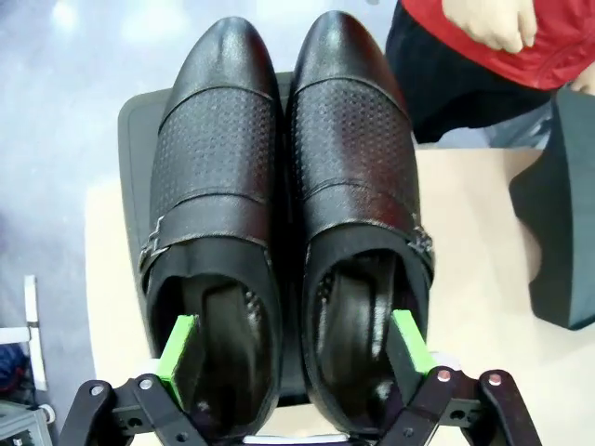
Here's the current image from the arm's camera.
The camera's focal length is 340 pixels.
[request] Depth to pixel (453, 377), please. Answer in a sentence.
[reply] It's roughly 9.2 cm from the lens.
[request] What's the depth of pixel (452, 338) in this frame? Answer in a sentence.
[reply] That's 31.4 cm.
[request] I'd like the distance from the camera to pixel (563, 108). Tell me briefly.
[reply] Close to 25.1 cm.
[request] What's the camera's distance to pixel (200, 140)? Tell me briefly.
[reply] 17.5 cm, roughly.
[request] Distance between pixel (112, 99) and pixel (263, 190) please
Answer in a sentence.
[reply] They're about 156.5 cm apart.
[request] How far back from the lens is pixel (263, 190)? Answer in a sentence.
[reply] I'd say 17.2 cm.
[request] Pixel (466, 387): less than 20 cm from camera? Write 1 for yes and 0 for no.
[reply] 1
